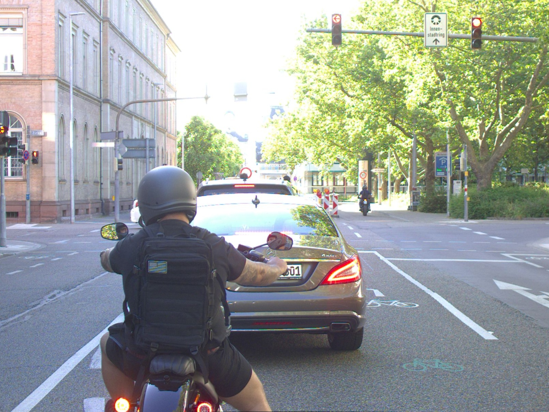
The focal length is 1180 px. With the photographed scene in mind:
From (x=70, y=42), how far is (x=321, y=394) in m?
43.6

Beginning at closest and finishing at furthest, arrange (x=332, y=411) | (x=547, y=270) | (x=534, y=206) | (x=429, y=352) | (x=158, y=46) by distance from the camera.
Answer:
1. (x=332, y=411)
2. (x=429, y=352)
3. (x=547, y=270)
4. (x=534, y=206)
5. (x=158, y=46)

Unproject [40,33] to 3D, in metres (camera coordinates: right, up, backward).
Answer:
(-9.62, 7.03, -48.35)

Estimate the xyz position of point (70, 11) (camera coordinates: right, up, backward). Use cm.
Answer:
(-857, 809, -4940)

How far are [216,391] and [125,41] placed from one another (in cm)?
6048

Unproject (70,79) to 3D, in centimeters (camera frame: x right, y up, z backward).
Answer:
(-843, 521, -4871)

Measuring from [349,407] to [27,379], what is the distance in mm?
2816

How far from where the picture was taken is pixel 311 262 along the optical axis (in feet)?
32.0

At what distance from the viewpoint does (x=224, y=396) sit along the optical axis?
17.2 feet

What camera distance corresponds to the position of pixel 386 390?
8.88m

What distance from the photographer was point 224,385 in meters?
5.13

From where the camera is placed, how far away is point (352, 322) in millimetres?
9687

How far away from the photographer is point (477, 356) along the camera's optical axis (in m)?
10.6

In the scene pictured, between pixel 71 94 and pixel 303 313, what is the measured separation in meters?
41.4

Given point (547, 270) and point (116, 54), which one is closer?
point (547, 270)

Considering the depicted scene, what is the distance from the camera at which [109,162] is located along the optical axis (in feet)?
197

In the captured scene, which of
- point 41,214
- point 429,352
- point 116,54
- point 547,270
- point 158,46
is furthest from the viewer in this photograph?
point 158,46

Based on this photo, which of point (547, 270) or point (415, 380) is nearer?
point (415, 380)

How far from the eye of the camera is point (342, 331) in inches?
393

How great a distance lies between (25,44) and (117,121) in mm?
12536

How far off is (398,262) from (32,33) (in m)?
28.8

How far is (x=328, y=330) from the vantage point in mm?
9738

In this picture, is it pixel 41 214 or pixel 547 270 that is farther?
pixel 41 214
